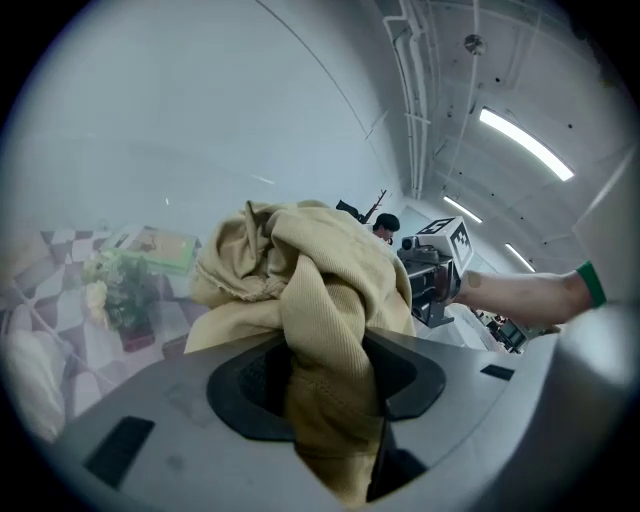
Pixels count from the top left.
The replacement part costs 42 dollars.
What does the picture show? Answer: A wide-angle view from a gripper holding a bunched-up tan garment in a white room, with a checked surface and a plant on the left and someone's arm on the right.
How far apart, point to point, are the tan garment at (336, 341) and the point at (432, 148)? No need to be exact. Answer: 4.2 meters
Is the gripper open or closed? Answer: Closed around something.
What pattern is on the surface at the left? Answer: It has a checked pattern of pale and purplish squares.
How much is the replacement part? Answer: The replacement part costs 42 dollars.
